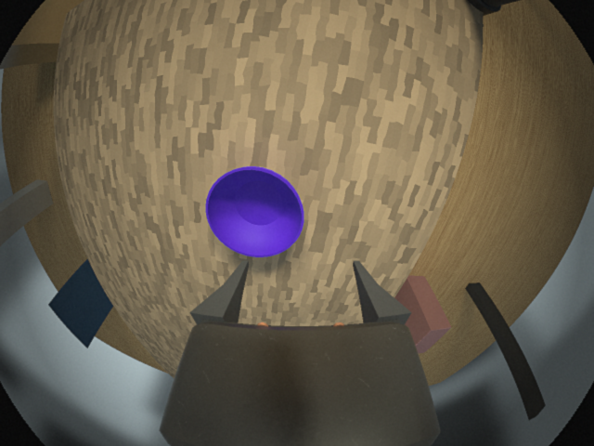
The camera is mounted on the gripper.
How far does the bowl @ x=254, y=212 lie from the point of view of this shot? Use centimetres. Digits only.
27.3
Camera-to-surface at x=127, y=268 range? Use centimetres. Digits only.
35.3
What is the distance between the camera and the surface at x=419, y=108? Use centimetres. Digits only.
19.9
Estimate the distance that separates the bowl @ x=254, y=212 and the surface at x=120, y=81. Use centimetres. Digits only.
29.3
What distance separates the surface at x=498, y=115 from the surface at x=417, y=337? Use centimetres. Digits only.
143.4
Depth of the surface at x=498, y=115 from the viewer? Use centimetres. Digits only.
70.4
